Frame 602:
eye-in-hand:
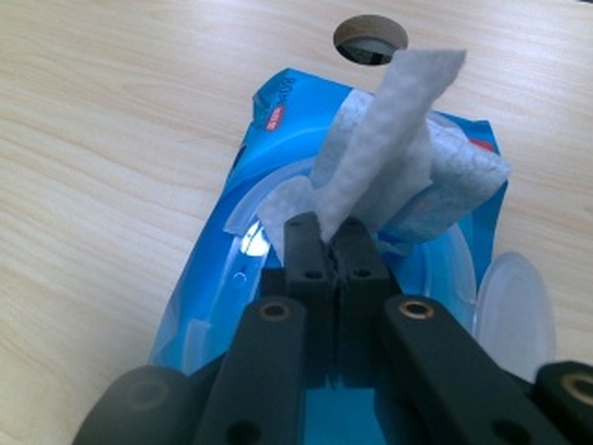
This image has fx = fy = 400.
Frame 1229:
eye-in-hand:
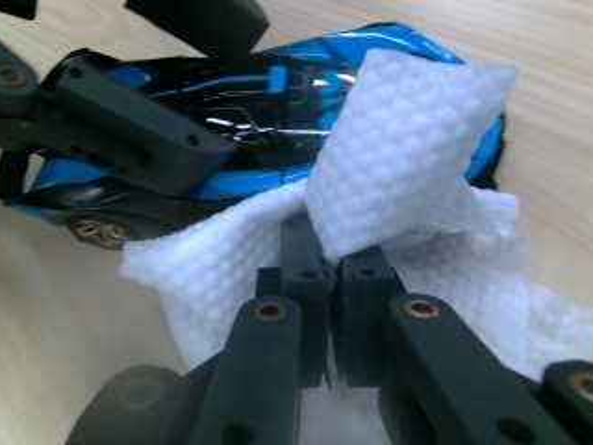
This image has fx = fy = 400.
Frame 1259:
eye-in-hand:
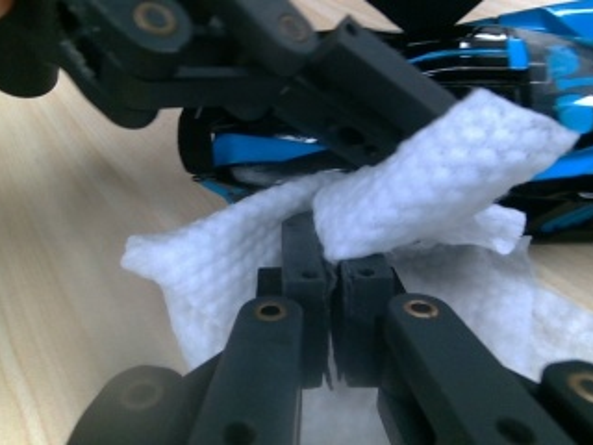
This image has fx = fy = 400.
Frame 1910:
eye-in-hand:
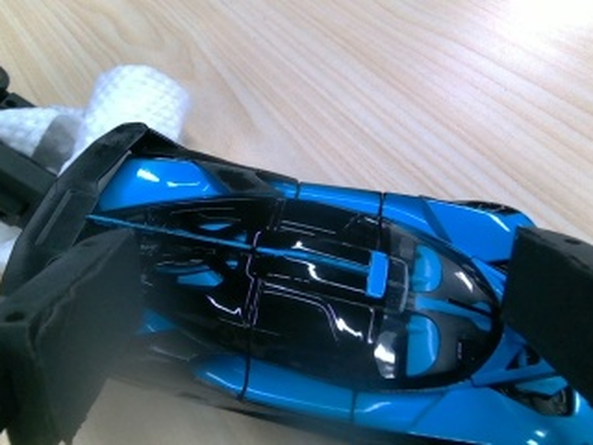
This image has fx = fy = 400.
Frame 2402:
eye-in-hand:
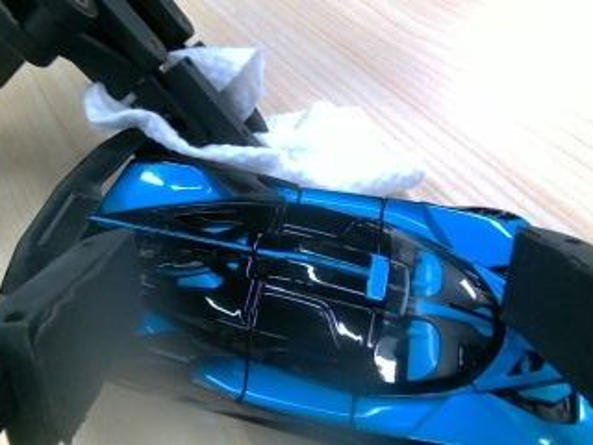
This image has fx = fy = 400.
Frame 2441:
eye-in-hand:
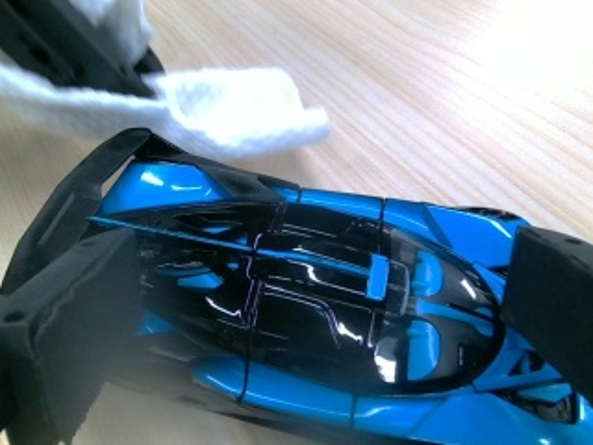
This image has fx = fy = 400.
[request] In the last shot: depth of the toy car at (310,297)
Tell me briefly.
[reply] The depth is 88mm.
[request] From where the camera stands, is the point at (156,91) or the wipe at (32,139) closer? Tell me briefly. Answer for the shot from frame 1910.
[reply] The nearer one is the wipe at (32,139).
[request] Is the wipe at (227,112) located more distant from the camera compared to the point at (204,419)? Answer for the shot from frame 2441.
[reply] Yes
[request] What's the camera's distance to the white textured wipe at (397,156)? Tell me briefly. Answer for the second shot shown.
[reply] Estimated at 66mm.
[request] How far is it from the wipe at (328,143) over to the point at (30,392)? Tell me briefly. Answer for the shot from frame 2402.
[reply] About 118mm.
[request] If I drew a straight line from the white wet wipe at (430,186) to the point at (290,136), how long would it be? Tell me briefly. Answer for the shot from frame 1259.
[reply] That's roughly 52mm.
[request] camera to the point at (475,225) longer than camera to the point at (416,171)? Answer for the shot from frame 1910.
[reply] No
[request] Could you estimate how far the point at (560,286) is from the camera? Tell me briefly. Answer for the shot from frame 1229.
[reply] I'd estimate 104mm.
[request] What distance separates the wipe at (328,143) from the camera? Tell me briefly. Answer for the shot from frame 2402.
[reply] I'd estimate 147mm.
